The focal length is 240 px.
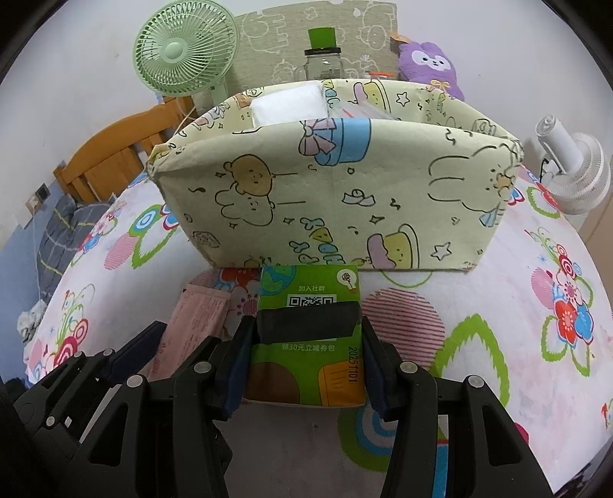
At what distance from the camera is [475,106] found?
0.40 meters

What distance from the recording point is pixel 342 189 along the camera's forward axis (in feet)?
0.33

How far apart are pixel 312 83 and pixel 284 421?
249 millimetres

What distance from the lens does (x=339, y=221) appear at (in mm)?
117

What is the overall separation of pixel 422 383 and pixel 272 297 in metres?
0.08

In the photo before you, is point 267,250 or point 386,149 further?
point 267,250

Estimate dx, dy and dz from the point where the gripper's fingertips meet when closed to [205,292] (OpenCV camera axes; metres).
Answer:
(-0.069, -0.016, 0.022)

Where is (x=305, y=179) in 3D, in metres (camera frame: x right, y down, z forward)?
(0.000, -0.036, 0.098)

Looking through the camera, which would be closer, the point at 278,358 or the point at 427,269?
the point at 278,358

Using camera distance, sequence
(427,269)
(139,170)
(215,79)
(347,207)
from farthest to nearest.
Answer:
(139,170)
(215,79)
(427,269)
(347,207)

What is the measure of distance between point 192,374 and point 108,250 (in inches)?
10.36

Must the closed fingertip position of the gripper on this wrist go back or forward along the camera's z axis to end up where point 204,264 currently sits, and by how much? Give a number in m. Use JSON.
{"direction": "forward", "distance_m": 0.048}

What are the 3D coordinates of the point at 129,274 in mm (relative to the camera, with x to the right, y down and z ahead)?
(-172, 12, 185)

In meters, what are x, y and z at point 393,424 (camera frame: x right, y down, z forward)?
(0.044, 0.080, 0.091)

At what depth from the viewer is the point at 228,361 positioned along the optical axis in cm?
7.8

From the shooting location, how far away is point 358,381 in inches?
3.31

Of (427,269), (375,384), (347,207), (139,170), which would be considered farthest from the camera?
(139,170)

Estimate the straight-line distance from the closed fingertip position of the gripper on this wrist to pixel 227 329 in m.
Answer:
0.05

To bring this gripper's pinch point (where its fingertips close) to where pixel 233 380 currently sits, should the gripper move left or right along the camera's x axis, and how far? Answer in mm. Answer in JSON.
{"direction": "left", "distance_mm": 26}

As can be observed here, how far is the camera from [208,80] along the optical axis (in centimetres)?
31.2

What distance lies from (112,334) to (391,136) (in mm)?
234

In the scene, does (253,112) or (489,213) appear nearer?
(489,213)

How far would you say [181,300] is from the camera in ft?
0.48

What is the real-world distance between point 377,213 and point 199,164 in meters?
0.09

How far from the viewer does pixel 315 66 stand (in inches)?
12.94

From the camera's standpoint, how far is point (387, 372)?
7.1cm

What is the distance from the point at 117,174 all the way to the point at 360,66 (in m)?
0.90
